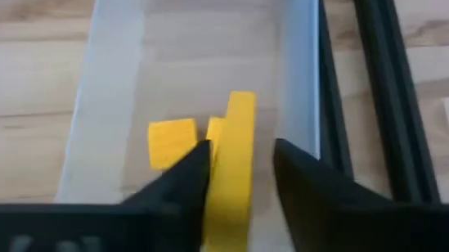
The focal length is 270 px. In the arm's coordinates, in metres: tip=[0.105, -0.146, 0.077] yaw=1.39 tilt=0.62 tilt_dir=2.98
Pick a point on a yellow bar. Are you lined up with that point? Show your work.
Yellow bar: pixel (231, 170)
Going straight down, the gripper lands at: (243, 152)
Offset right in the image: about -0.006 m
Offset up in the image: about -0.007 m
Image right, in the arm's axes = (cos(yaw), sin(yaw)) = (cos(1.39), sin(1.39)) = (0.180, 0.984)
Image up, in the arm's axes = (-sin(yaw), cos(yaw)) = (-0.984, 0.180)
Move = offset right * image right + offset up * image up = -0.006 * (0.180, 0.984) + (-0.007) * (-0.984, 0.180) = (0.006, -0.007) m
Goal = tip + move = (0.105, -0.146) + (0.006, -0.007) = (0.111, -0.153) m
Distance to move = sqrt(0.006^2 + (-0.007)^2) = 0.009 m
Lined up (within 0.02 m)? 0.009 < 0.02, so yes
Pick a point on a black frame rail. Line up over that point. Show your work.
Black frame rail: pixel (378, 80)
Going straight down, the gripper lands at: (243, 152)
Offset right in the image: about 0.105 m
Offset up in the image: about 0.060 m
Image right, in the arm's axes = (cos(yaw), sin(yaw)) = (cos(1.39), sin(1.39)) = (0.180, 0.984)
Image up, in the arm's axes = (-sin(yaw), cos(yaw)) = (-0.984, 0.180)
Move = offset right * image right + offset up * image up = 0.105 * (0.180, 0.984) + 0.060 * (-0.984, 0.180) = (-0.040, 0.114) m
Goal = tip + move = (0.105, -0.146) + (-0.040, 0.114) = (0.065, -0.032) m
Distance to move = sqrt((-0.040)^2 + 0.114^2) = 0.121 m
Already lined up (within 0.02 m)? 0.121 >= 0.02, so no
